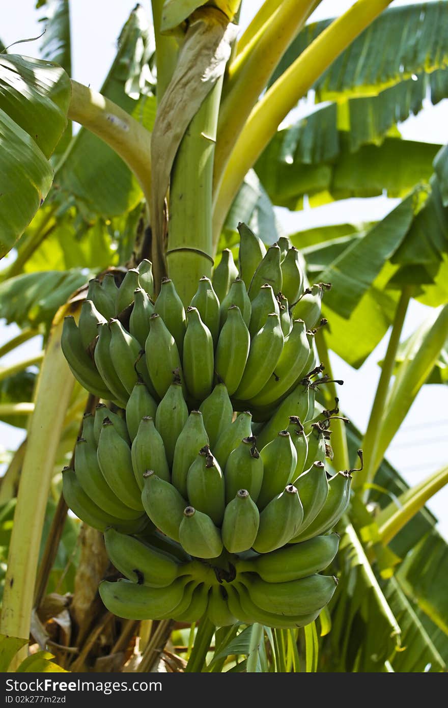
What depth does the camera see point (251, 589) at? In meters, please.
I'd estimate 1.19 meters.
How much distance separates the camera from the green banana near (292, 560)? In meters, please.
About 1.17 meters from the camera.
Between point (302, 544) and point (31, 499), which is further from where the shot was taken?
Looks like point (31, 499).
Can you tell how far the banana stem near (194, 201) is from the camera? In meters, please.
It's 1.38 meters away.
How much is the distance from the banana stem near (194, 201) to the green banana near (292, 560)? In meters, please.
It's about 0.49 meters.
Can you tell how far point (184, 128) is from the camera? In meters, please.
Estimated at 1.39 meters.
